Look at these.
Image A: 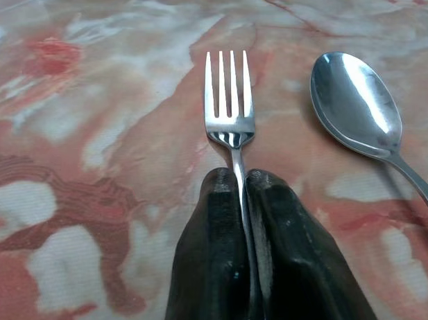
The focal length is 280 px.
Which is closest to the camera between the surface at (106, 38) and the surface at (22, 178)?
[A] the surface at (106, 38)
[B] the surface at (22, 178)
[B] the surface at (22, 178)

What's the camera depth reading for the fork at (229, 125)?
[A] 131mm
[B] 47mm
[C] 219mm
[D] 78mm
[A] 131mm

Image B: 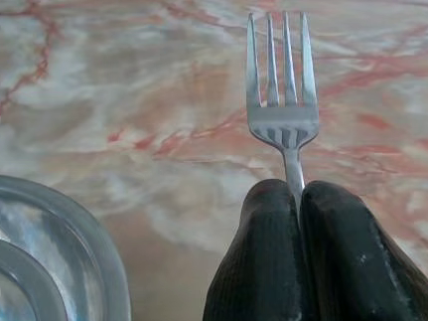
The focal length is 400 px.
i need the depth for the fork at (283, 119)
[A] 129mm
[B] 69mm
[A] 129mm

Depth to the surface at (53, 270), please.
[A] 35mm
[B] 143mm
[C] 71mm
[B] 143mm

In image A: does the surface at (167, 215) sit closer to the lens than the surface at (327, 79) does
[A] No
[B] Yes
[B] Yes

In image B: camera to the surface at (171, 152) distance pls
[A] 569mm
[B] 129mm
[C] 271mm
[C] 271mm

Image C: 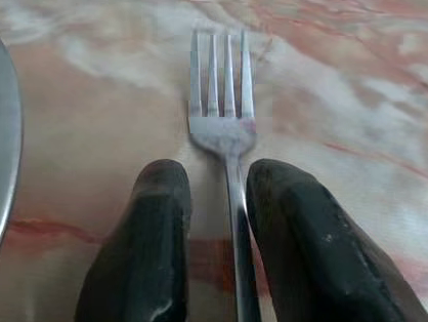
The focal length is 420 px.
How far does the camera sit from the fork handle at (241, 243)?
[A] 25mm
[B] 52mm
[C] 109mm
[C] 109mm

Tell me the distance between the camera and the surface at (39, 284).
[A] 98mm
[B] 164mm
[A] 98mm

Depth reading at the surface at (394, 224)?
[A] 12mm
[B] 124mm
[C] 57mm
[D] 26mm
[B] 124mm

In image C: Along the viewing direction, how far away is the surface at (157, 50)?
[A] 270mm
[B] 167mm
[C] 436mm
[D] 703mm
[B] 167mm

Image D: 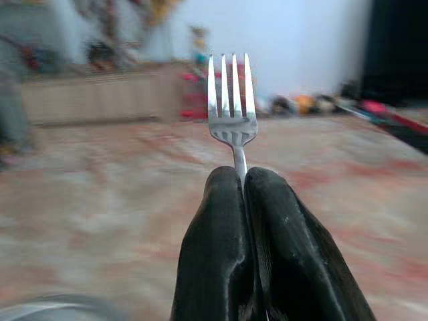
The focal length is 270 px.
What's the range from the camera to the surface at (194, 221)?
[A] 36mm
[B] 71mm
[B] 71mm

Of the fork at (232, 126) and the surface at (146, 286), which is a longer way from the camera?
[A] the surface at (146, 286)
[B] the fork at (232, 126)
[A] the surface at (146, 286)

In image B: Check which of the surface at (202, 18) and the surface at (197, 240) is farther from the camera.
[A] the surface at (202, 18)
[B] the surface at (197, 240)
[A] the surface at (202, 18)

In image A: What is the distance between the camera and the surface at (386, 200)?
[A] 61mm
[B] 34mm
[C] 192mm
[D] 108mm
[D] 108mm

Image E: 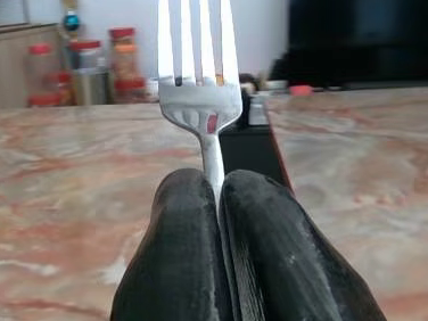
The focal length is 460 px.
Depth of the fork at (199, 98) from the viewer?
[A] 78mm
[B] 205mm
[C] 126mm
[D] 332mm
[C] 126mm

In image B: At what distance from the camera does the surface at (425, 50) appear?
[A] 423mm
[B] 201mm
[A] 423mm

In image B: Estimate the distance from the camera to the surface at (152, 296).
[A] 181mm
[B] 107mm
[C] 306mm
[A] 181mm

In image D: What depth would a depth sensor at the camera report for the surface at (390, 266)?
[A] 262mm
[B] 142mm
[A] 262mm

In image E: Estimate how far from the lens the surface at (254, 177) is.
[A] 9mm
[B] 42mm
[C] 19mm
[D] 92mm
[D] 92mm

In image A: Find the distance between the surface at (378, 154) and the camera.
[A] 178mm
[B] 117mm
[B] 117mm

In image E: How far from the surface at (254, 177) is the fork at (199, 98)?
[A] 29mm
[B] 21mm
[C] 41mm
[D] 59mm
[C] 41mm

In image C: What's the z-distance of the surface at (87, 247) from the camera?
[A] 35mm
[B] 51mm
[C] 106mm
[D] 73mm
[C] 106mm

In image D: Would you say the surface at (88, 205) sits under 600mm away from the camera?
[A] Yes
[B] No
[A] Yes

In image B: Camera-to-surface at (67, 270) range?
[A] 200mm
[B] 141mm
[B] 141mm

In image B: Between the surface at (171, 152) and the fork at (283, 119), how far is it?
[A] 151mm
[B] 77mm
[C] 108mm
[A] 151mm

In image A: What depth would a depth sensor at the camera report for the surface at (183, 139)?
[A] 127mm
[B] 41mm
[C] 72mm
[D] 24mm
[A] 127mm

